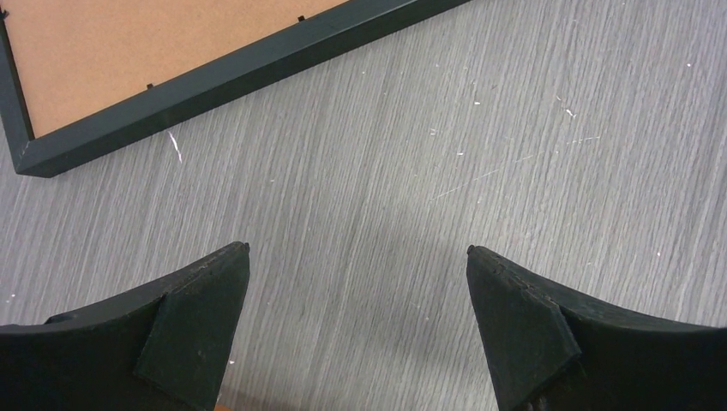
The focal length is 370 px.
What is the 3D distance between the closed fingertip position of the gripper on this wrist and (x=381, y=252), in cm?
9.6

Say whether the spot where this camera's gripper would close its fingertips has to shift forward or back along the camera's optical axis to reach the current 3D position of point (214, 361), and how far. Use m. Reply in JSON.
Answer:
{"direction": "back", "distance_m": 0.035}

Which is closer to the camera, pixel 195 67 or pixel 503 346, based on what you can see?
pixel 503 346

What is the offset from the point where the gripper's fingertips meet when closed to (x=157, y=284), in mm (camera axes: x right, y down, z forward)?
(-53, 3, -51)

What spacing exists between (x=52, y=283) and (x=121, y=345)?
0.286 meters

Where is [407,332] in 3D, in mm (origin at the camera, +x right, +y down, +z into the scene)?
(29, 80, 238)

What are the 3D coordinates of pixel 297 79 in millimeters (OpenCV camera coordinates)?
(-45, -90, 258)

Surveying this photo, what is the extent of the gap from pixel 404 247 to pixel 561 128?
0.124m

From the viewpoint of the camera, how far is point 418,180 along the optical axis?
242mm

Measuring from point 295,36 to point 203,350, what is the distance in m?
0.197

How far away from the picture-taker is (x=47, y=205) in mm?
284

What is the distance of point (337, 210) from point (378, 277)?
0.052 m

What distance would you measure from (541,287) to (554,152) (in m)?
0.162

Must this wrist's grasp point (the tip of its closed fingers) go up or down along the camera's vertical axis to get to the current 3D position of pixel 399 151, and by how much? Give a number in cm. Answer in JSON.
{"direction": "up", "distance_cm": 5.5}

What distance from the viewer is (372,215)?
0.806 ft

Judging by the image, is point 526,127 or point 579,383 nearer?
point 579,383

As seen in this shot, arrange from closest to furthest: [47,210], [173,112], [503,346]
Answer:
1. [503,346]
2. [173,112]
3. [47,210]

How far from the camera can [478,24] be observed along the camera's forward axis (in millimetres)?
241

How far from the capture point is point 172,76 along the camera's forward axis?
0.821ft

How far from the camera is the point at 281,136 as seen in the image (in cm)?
25.8

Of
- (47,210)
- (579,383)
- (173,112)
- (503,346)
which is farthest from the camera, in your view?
(47,210)

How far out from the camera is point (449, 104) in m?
0.241

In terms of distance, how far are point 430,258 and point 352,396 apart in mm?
105

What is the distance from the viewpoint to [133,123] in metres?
0.250

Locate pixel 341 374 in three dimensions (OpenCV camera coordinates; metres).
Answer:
(-0.014, 0.110, 0.244)

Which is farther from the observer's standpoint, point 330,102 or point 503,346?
point 330,102

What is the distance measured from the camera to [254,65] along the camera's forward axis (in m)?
0.237
